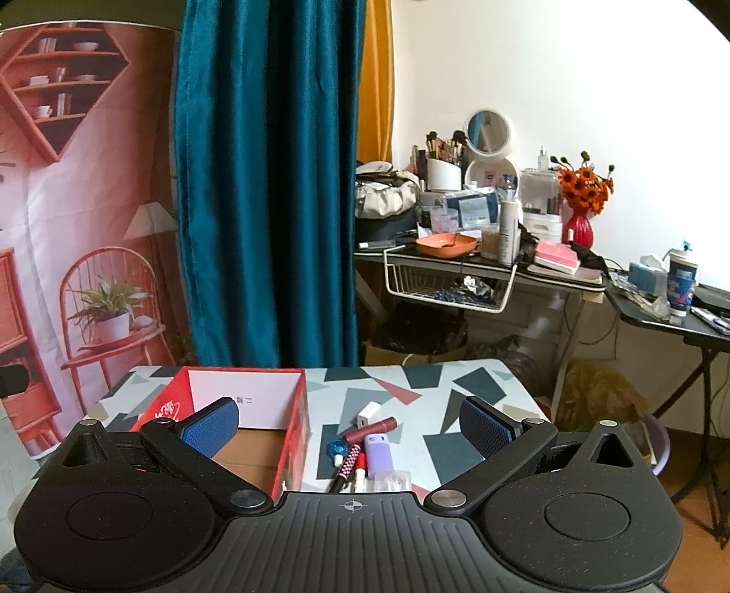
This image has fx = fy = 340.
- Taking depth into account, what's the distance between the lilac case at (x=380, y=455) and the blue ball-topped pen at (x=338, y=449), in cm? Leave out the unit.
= 7.5
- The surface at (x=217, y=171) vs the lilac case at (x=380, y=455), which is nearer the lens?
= lilac case at (x=380, y=455)
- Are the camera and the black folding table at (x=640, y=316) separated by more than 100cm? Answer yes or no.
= No.
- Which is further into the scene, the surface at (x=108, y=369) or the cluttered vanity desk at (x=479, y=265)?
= surface at (x=108, y=369)
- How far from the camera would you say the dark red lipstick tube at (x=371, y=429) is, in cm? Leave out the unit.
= 58.0
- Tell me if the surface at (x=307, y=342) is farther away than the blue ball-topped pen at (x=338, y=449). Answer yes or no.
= Yes.
